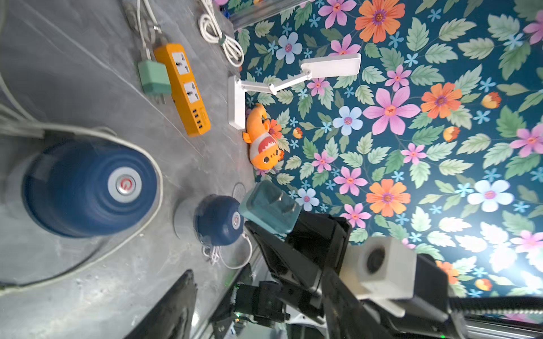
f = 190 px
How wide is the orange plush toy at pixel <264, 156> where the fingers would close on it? 8.6 centimetres
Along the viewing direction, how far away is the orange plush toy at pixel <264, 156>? I'd estimate 64.0 centimetres.
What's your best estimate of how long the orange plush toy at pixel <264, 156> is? My estimate is 19.8 centimetres.
